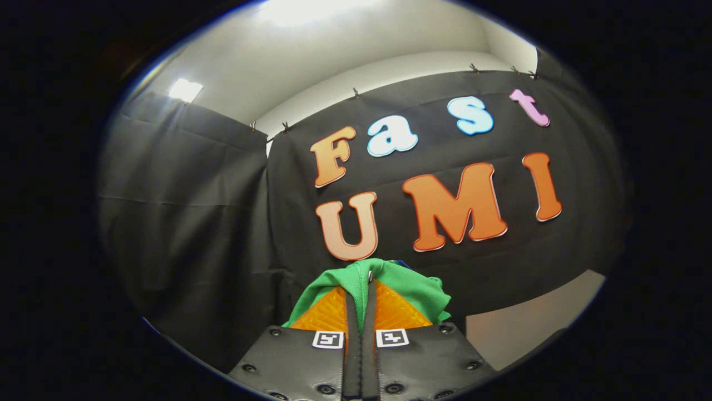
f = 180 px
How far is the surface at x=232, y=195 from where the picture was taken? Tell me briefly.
Looks like 727 mm.
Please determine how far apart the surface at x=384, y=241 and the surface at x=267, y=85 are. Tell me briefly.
Straight line: 2035 mm.
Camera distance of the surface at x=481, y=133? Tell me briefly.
581 mm or so.
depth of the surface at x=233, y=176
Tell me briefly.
It's roughly 766 mm from the lens.
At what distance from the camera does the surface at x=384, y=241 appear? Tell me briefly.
Close to 687 mm.
